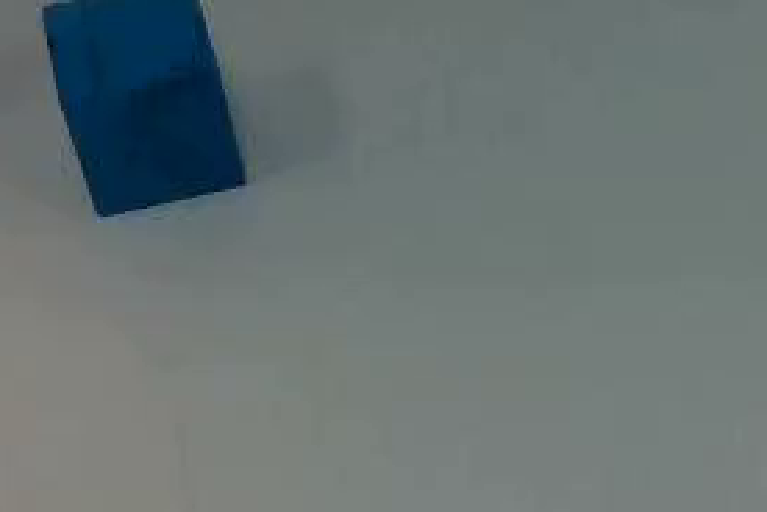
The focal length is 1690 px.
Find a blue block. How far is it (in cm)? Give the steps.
Position in the image: (145, 98)
Edges: (61, 115), (221, 76)
Apparent size = sqrt((221 - 61)**2 + (115 - 76)**2) = 165 px
Real size ~ 4.9 cm
Distance = focal length * real size / apparent size = 1690 * 4.9 / 165 = 50.2 cm
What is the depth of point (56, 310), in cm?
52.8
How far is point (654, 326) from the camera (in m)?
0.519
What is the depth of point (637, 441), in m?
0.490
